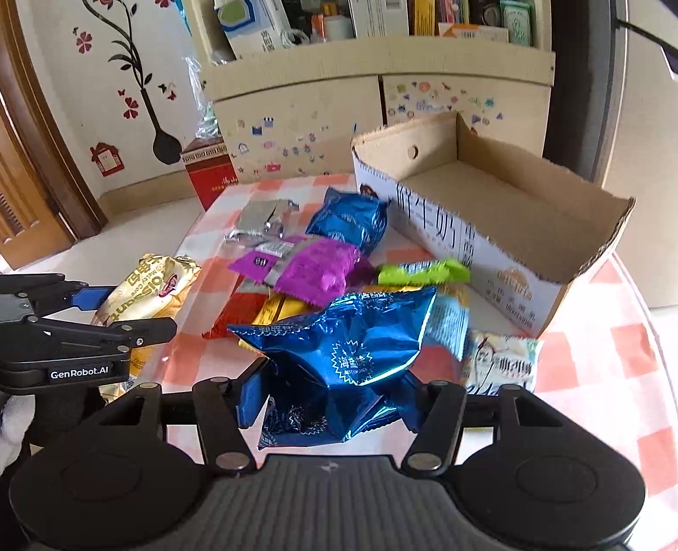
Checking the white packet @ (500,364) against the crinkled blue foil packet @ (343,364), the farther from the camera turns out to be the white packet.
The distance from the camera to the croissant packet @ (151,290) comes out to 0.195m.
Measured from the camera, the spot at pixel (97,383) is 0.116m away.
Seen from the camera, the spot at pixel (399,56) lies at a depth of 0.367m.
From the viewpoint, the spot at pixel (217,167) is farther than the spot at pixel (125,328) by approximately 0.555m.
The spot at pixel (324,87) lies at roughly 0.412m from the camera.
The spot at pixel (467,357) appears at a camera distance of 0.219m.
